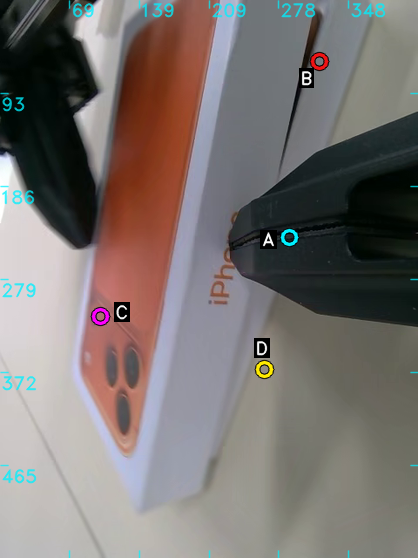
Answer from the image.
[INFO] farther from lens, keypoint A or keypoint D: keypoint D
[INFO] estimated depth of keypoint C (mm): 151
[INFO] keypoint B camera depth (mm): 104
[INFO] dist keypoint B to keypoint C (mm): 126
